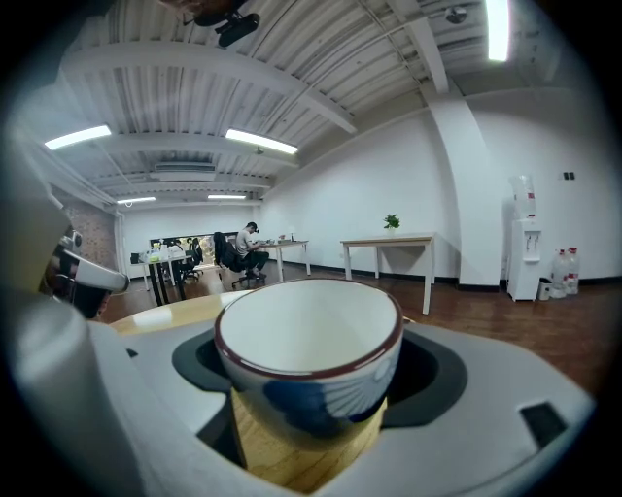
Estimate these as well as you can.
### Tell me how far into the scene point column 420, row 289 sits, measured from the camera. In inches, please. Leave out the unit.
68.4

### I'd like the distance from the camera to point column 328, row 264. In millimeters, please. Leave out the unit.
3472

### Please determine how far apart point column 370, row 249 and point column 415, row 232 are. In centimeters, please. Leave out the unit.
83.1

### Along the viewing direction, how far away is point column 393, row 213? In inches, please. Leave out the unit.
86.1

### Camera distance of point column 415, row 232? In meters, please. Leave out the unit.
1.972

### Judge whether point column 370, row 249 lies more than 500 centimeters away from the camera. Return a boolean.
False

